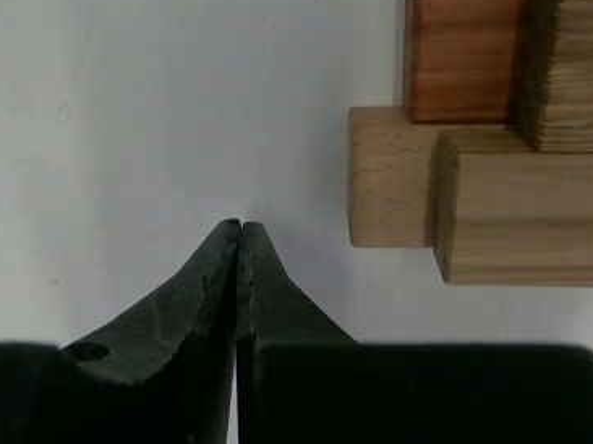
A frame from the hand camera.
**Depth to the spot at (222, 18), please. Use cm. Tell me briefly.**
Estimated at 13.8 cm.

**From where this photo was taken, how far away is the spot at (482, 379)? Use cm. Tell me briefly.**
Close to 3.4 cm.

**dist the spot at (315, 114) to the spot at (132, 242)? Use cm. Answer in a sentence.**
I get 5.9 cm.

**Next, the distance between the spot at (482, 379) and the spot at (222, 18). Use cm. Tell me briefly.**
Straight line: 12.0 cm.

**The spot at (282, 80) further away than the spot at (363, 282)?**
No

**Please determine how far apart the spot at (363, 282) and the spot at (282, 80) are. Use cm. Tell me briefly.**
Around 5.8 cm, point to point.

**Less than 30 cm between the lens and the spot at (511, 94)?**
Yes

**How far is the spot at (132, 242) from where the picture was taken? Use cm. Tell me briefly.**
16.6 cm, roughly.

